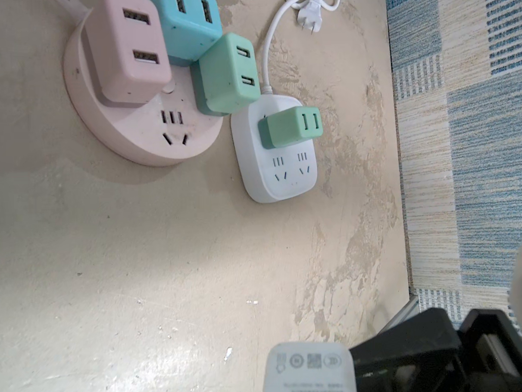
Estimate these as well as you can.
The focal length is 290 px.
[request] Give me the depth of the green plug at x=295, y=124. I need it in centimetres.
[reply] Measured from the camera, the green plug at x=295, y=124 is 24.6 centimetres away.
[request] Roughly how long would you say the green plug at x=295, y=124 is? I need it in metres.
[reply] Based on the photo, the length of the green plug at x=295, y=124 is estimated at 0.058 metres.
